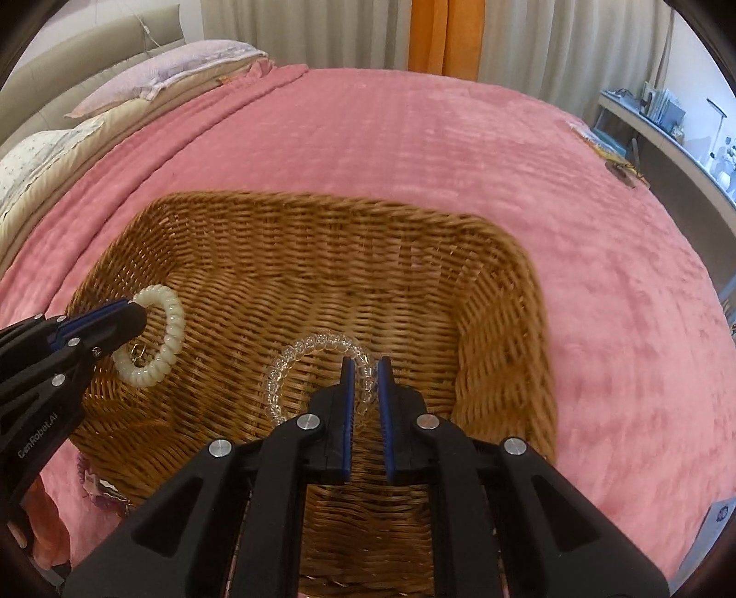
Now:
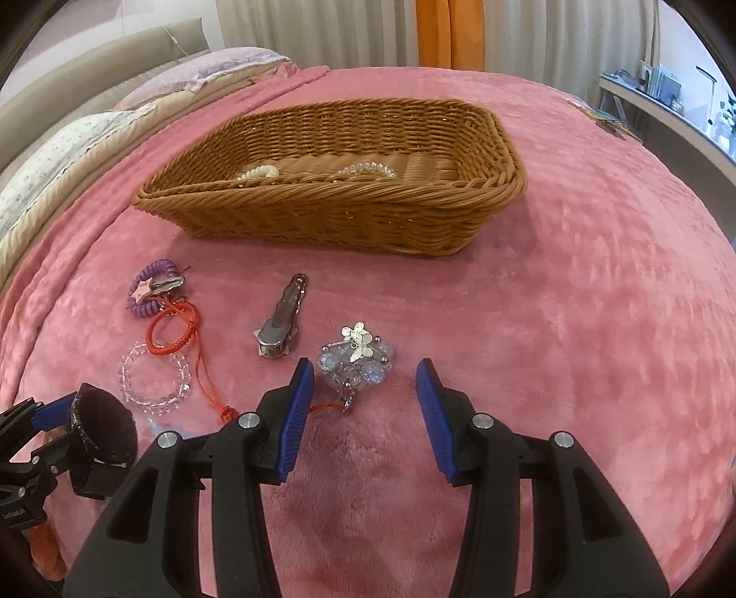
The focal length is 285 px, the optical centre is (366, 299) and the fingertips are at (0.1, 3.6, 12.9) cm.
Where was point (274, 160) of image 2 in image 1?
[205, 272]
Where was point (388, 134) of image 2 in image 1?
[362, 265]
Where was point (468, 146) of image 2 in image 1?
[480, 306]
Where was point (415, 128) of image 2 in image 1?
[404, 260]
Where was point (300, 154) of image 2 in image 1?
[238, 271]
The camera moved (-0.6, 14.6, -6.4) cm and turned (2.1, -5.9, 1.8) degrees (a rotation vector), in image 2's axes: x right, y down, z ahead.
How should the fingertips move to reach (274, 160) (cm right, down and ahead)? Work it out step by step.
Same point in image 1: (205, 272)
Lens distortion: too large to triangulate
Estimated depth ~ 28.1 cm
Right of the camera ~ -10.4 cm
Down from the camera ~ -15.6 cm
Offset = (right, down, depth) - fingertips = (-10.4, -15.6, 28.1) - (0.1, 3.6, 12.9) = (-10.5, -19.2, 15.2) cm
Between the fingers? no
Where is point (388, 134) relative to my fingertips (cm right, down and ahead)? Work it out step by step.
Same point in image 1: (362, 265)
Lens distortion: too large to triangulate
Estimated depth ~ 24.4 cm
Right of the camera ~ 2.1 cm
Down from the camera ~ -16.1 cm
Offset = (right, down, depth) - fingertips = (2.1, -16.1, 24.4) - (0.1, 3.6, 12.9) = (2.0, -19.7, 11.5) cm
Between the fingers? no
